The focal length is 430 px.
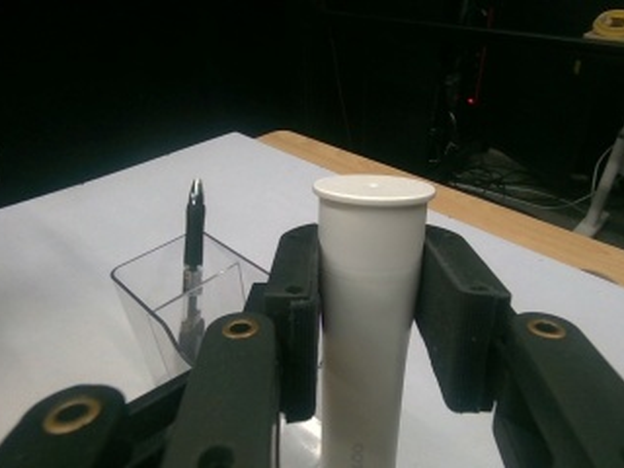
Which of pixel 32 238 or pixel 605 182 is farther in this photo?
pixel 605 182

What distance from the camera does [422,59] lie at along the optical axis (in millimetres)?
1555

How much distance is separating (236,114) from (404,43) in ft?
2.33

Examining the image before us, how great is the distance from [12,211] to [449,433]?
51.8 cm

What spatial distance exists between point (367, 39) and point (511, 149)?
850mm

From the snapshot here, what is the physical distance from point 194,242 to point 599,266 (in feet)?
1.31

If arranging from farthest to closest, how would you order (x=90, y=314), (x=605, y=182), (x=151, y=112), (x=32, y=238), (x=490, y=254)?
(x=605, y=182), (x=151, y=112), (x=32, y=238), (x=490, y=254), (x=90, y=314)

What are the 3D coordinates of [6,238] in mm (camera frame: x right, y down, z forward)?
(-321, 5, 452)

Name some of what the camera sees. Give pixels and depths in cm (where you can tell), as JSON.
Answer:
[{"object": "white tube", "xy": [369, 322]}, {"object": "holder", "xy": [170, 312], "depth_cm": 23.4}]

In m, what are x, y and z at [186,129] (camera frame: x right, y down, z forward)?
(-0.340, -0.283, 1.156)

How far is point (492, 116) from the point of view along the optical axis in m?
1.96

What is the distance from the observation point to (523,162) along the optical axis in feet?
6.08

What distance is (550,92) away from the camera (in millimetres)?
1653

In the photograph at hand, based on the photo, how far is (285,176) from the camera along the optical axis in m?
0.57

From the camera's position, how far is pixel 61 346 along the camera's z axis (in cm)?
33.1

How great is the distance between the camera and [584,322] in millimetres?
338

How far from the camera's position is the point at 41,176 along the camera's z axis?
0.92m

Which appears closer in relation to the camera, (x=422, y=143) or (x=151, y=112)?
(x=151, y=112)
